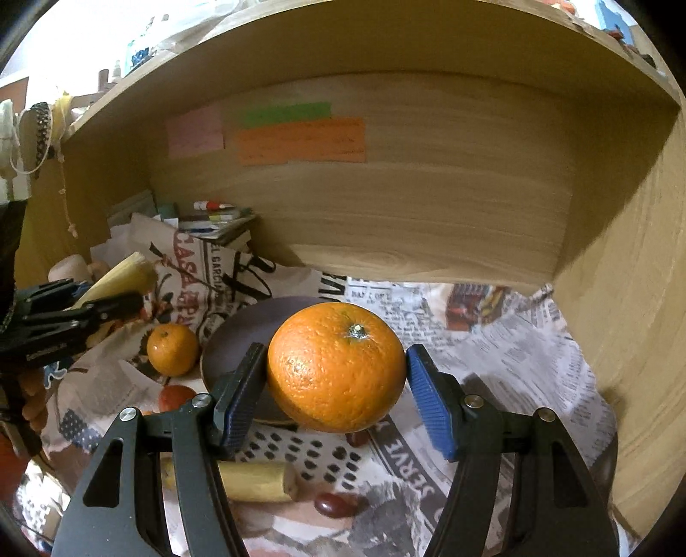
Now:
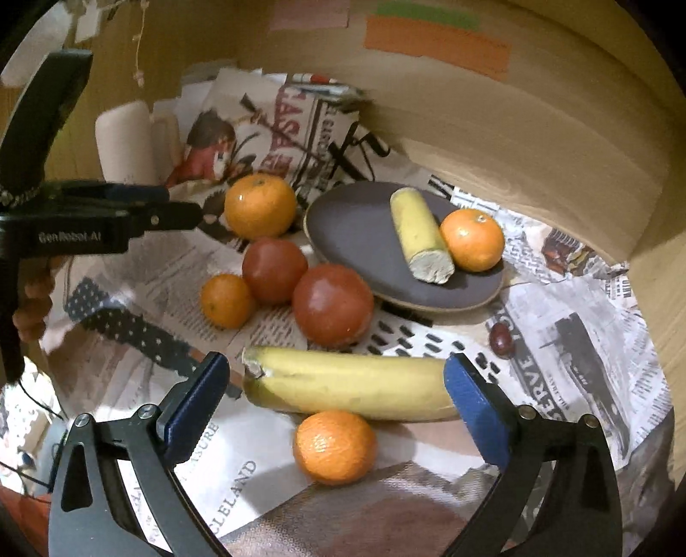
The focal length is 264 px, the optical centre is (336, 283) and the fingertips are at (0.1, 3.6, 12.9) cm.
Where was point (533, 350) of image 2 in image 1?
[404, 432]
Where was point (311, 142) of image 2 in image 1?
[208, 277]
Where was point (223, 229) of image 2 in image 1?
[153, 368]
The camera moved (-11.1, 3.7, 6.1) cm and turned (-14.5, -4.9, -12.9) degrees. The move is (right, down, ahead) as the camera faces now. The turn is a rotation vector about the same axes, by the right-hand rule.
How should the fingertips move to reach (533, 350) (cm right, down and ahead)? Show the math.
In image 1: (404, 432)
Lens distortion: too large to triangulate
Depth by eye: about 17.3 cm
Right of the camera: about 16.7 cm
Down from the camera: about 5.7 cm
Offset = (right, down, depth) - fingertips = (16.7, 5.7, 17.3) - (0.1, 3.6, 12.9) = (16.6, 2.1, 4.4) cm
Between the fingers? no
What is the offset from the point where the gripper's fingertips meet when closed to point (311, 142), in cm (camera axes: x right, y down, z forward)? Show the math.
In image 1: (208, 277)
Lens distortion: too large to triangulate
Depth by eye: about 29.3 cm
Right of the camera: about -3.1 cm
Down from the camera: about -17.5 cm
Offset = (right, down, depth) - fingertips = (-3.1, -17.5, 29.3) - (0.1, 3.6, 12.9) = (-3.2, -21.1, 16.4) cm
Between the fingers? no
